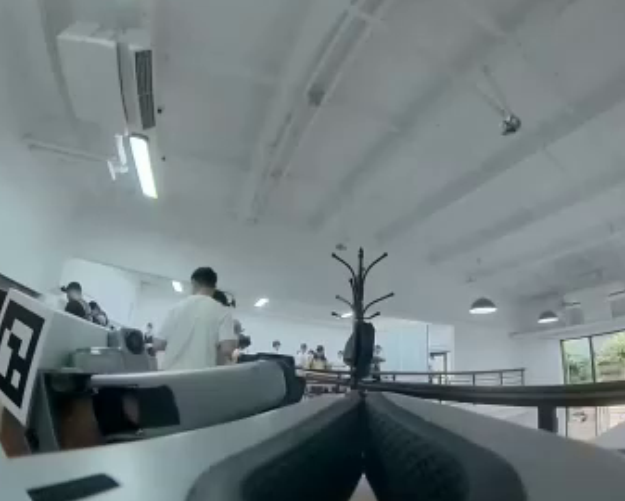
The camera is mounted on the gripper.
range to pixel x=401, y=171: 423cm
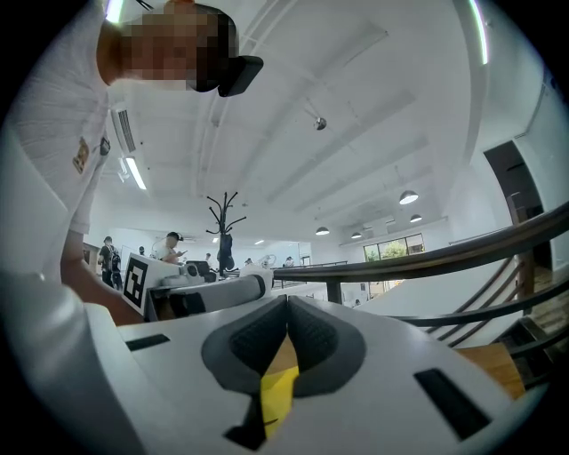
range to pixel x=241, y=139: 286cm
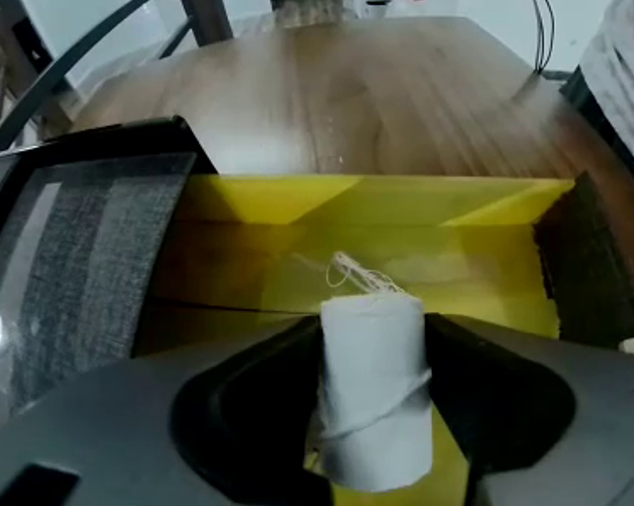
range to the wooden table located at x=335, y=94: 20cm
